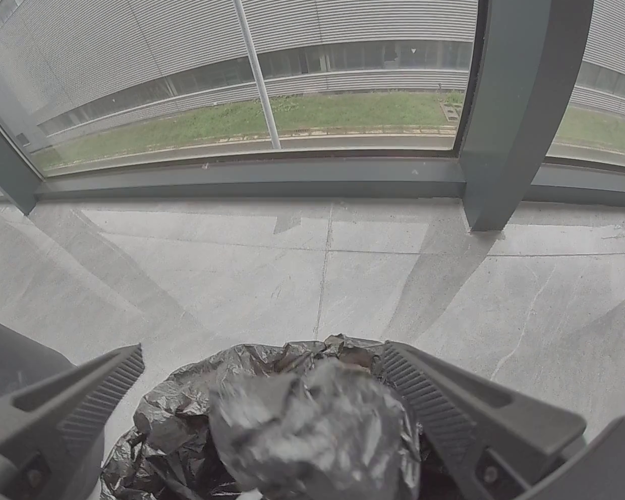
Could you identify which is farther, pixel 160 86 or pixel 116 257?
pixel 116 257

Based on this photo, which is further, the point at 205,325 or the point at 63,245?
the point at 63,245

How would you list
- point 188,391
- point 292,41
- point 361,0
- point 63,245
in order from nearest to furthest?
point 188,391
point 361,0
point 292,41
point 63,245

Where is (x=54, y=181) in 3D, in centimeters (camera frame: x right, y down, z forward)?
(-97.9, -23.8, 67.2)

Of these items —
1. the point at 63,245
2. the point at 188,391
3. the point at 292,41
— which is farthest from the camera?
the point at 63,245

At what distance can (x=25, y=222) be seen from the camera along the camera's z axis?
63.6 centimetres

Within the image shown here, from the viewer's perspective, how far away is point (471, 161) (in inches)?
17.01

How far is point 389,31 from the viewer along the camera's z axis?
0.319 metres

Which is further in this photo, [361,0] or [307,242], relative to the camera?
[307,242]

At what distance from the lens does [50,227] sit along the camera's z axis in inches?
23.36

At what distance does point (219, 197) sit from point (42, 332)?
0.549 m

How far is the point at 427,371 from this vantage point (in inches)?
3.14

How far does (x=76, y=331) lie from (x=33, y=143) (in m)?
0.714

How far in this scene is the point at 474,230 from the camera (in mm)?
458

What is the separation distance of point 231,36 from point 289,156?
0.273 meters

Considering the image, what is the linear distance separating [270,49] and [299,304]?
16.69 inches

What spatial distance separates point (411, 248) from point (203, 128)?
49.0 centimetres

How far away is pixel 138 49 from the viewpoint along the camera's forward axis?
32.9 centimetres

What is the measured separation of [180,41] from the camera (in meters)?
0.328

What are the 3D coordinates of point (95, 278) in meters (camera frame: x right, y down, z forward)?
(-0.491, 0.082, 0.474)

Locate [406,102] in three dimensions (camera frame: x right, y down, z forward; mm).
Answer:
(179, -257, 424)

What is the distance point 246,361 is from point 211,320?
1.008 feet

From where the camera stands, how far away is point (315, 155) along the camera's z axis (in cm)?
53.9
